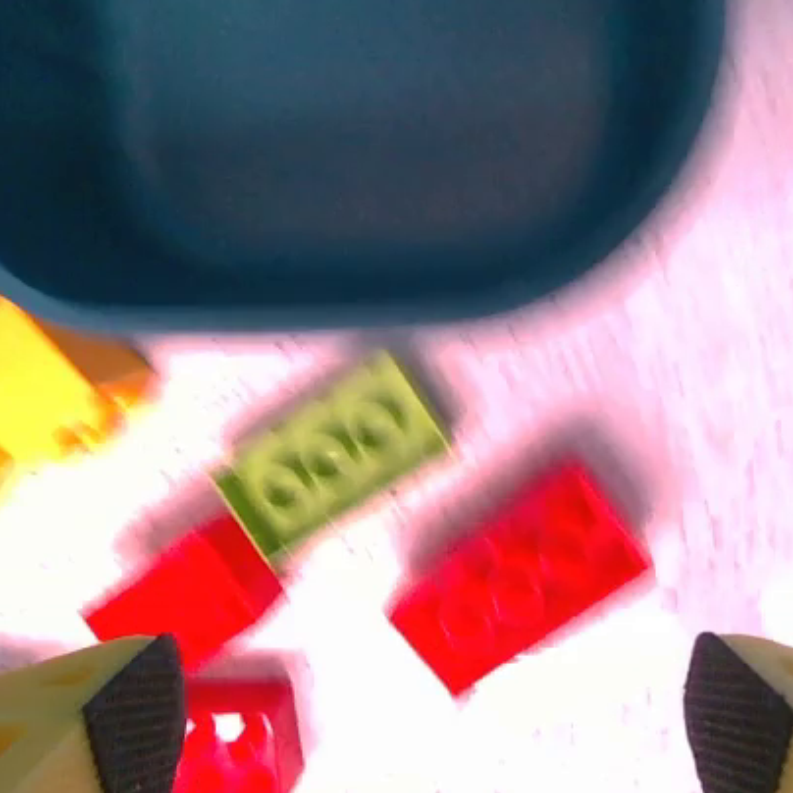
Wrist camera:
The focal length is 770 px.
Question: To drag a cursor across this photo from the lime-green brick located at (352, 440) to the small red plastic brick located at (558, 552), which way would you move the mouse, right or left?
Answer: right

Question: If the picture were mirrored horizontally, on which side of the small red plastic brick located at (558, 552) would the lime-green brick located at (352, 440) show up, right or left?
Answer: right

